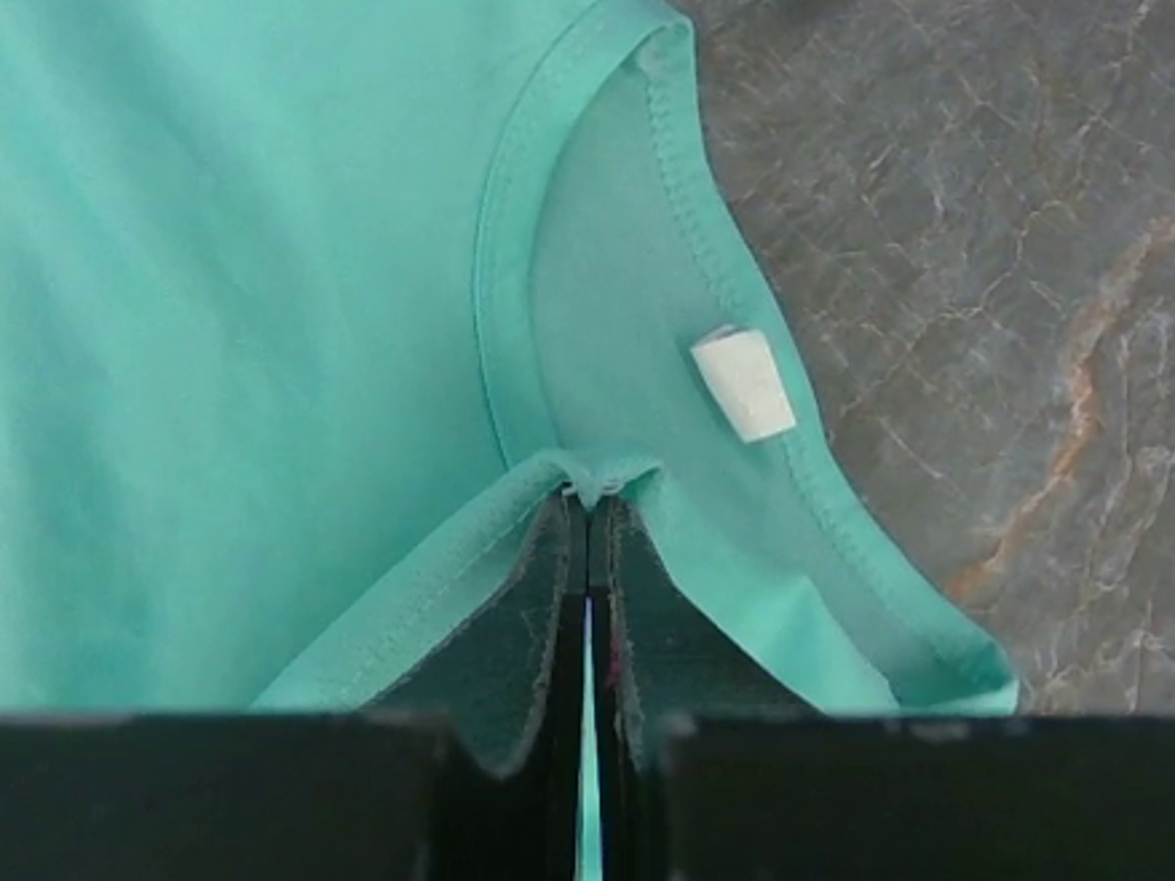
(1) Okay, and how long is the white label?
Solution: 1.1in
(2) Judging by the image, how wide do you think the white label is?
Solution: 0.6in
